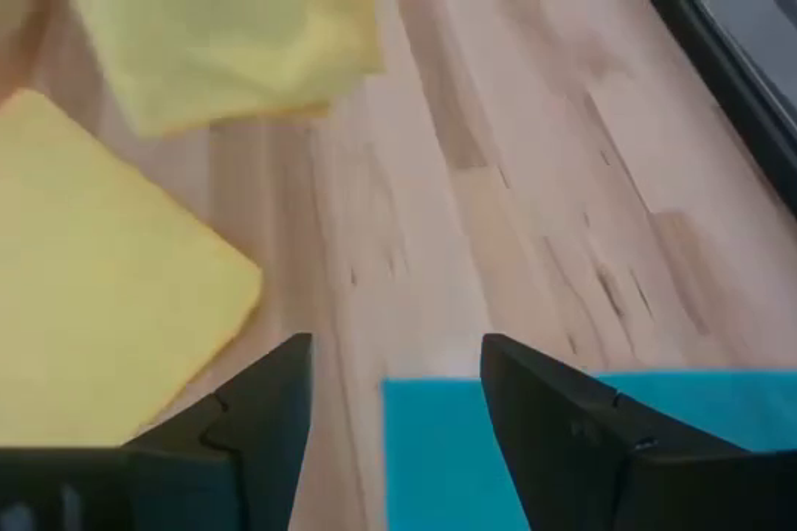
gripper approach offset of the teal microfiber towel near (x=759, y=407):
5 inches
the yellow towel near (x=83, y=294) left or right of hand:
Left
in-plane offset from the tool axis to the teal microfiber towel near (x=759, y=407):
Right 9 inches and down 4 inches
